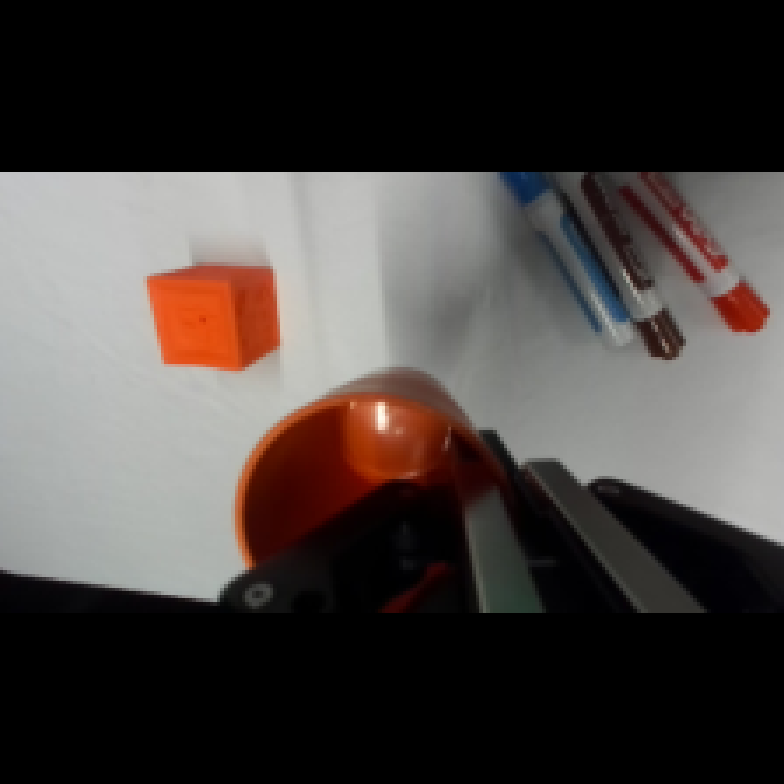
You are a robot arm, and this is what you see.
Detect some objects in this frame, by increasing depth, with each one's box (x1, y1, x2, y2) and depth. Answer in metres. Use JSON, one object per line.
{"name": "red marker", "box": [612, 172, 770, 332], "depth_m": 0.209}
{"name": "dark brown marker", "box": [556, 172, 686, 360], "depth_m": 0.213}
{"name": "blue marker", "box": [500, 172, 637, 346], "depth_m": 0.233}
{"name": "orange cube", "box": [147, 266, 280, 371], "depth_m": 0.254}

